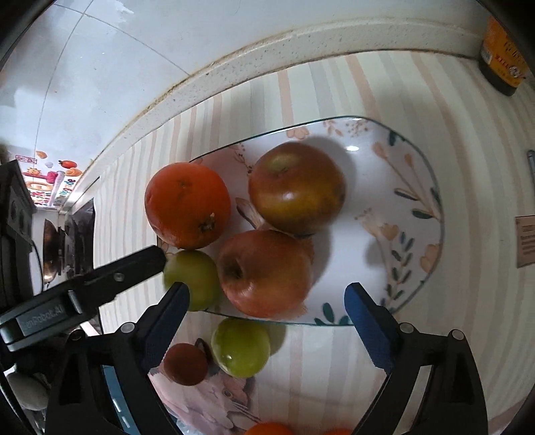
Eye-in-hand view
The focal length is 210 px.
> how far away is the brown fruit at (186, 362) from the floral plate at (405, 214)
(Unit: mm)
253 millimetres
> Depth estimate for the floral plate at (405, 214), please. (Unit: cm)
12.9 centimetres
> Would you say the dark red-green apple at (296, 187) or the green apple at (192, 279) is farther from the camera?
The green apple
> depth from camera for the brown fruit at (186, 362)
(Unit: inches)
7.1 inches
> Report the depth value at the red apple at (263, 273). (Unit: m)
0.117 metres
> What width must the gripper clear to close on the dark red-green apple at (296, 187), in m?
0.058 metres
